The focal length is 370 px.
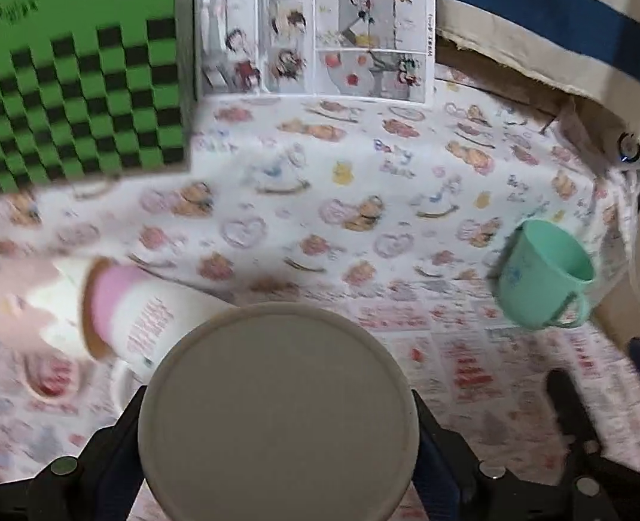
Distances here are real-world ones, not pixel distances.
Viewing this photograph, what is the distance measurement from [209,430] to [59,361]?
0.24 m

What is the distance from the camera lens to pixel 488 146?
293 millimetres

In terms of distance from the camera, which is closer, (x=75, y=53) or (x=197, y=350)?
(x=197, y=350)

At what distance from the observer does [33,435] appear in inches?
7.28

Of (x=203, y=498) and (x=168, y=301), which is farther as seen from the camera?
(x=168, y=301)

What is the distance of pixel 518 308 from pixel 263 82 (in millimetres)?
316

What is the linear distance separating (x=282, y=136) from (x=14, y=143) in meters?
0.17

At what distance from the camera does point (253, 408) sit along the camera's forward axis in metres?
0.08

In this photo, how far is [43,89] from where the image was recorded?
14.0 cm

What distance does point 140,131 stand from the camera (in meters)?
0.18

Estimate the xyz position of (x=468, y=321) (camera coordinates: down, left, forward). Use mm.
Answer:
(56, -146, 336)

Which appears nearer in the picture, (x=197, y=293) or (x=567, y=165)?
(x=197, y=293)

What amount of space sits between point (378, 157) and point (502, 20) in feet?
0.68

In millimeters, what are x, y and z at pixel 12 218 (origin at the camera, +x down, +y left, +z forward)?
(-38, 223, 199)

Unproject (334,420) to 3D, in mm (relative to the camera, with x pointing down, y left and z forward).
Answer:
(39, -4, 83)

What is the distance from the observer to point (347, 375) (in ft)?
0.30

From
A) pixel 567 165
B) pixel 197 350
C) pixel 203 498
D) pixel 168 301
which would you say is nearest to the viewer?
pixel 203 498

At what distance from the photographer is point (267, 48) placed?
0.888 feet

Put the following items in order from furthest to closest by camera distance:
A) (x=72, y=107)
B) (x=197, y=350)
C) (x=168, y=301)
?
(x=168, y=301) > (x=72, y=107) > (x=197, y=350)

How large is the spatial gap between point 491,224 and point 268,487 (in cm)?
31.6

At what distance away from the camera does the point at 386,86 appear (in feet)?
1.03

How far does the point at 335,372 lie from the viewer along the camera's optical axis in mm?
93

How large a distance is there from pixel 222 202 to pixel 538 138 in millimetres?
344
